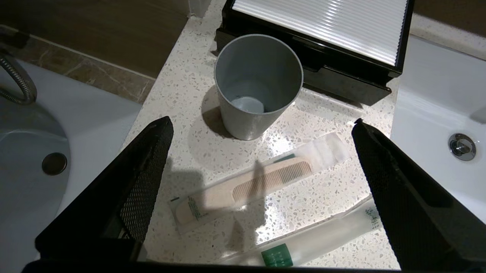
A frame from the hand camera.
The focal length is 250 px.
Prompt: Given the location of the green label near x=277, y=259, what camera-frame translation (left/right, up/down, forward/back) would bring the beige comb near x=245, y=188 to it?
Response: Right: 3.4cm, down: 6.9cm, back: 3.2cm

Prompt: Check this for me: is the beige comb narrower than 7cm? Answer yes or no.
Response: Yes

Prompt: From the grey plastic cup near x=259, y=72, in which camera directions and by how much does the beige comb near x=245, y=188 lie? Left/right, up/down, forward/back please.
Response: Left: 1.5cm, down: 13.0cm, forward: 2.2cm

